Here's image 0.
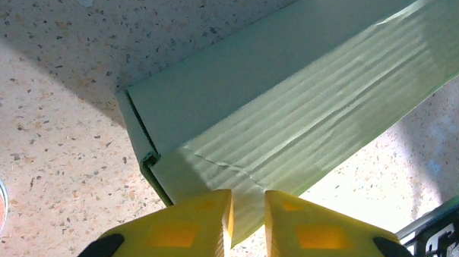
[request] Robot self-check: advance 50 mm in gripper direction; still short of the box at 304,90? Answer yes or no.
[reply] No
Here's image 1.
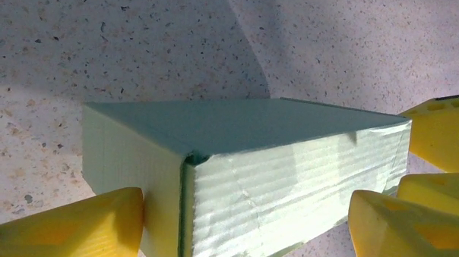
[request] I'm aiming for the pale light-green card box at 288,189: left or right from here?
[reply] Right
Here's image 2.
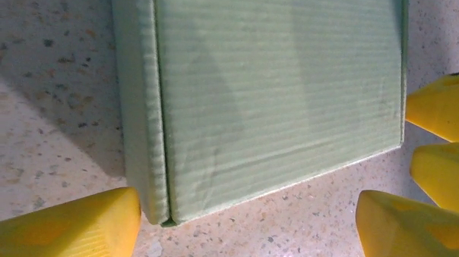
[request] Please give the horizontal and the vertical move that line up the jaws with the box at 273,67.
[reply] 10 mm to the right, then 30 mm up
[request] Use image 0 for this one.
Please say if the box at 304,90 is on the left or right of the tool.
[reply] Right
